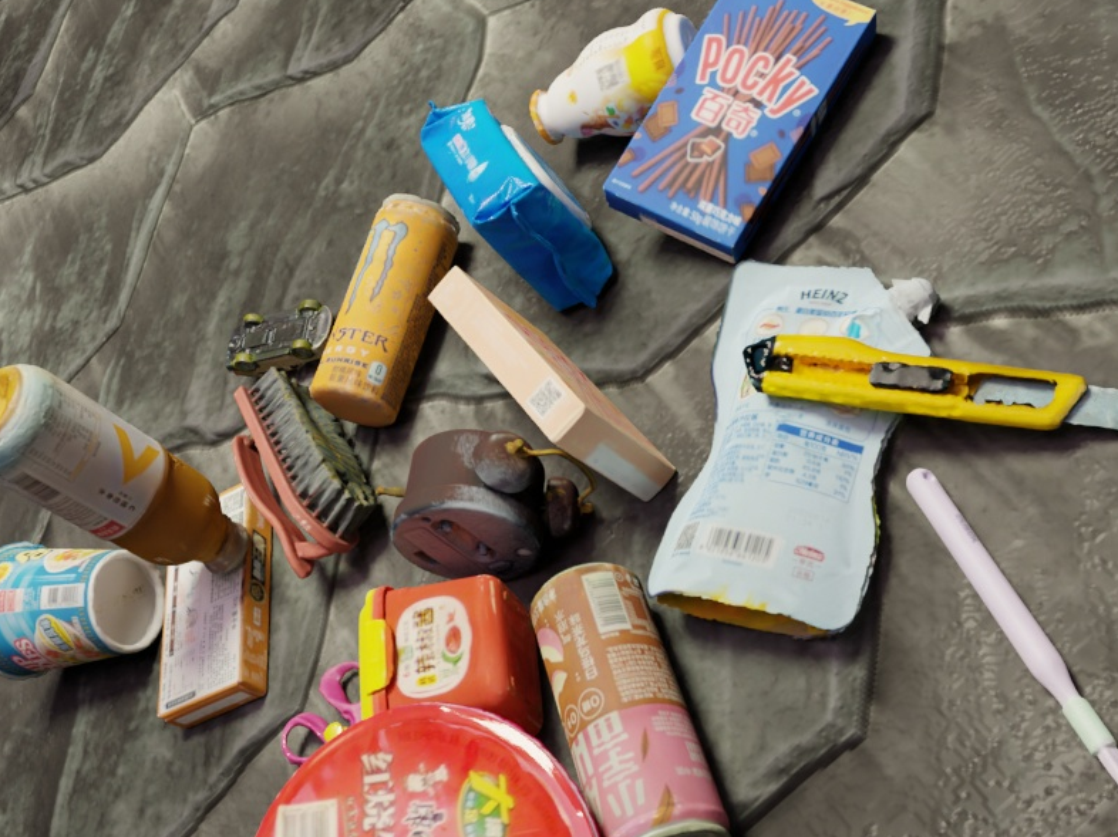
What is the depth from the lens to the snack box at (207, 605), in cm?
85.6
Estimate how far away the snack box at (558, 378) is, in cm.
71.2
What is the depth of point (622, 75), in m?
0.767
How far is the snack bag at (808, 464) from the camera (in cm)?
62.7
